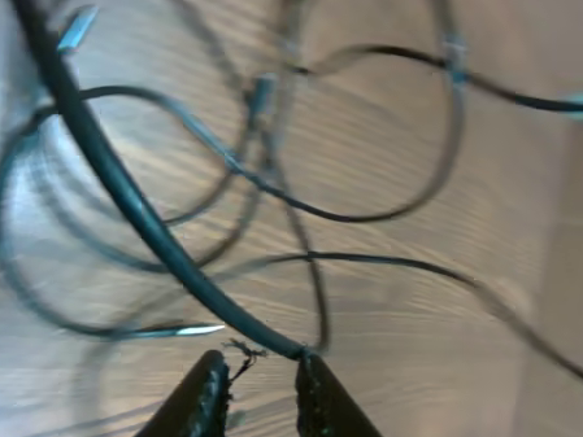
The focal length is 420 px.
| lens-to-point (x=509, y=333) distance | 74.7 centimetres |
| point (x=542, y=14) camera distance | 62.8 centimetres |
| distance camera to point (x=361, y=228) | 41.9 centimetres |
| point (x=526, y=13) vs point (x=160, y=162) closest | point (x=160, y=162) |
